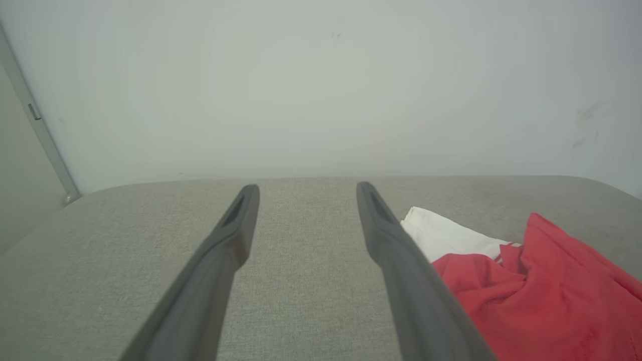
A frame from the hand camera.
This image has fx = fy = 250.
Estimate depth: point <514, 96>. [centimeters] Return JSON.
Answer:
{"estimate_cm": 59.2}
Estimate depth: point <432, 60>. [centimeters] Return JSON.
Answer:
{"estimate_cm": 53.7}
Determine whether point <196, 70> is located at a distance greater than 65 cm from the camera. Return JSON.
Answer:
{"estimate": false}
Is the distance from the camera to point <222, 231> greater than the distance to point <340, 294>? Return JSON.
Answer:
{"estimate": false}
Does point <376, 46> fall at a range of less than 100 cm from the camera? Return JSON.
Answer:
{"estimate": true}
Give me the depth of point <91, 226>. [centimeters] Return JSON.
Answer:
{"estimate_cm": 33.1}
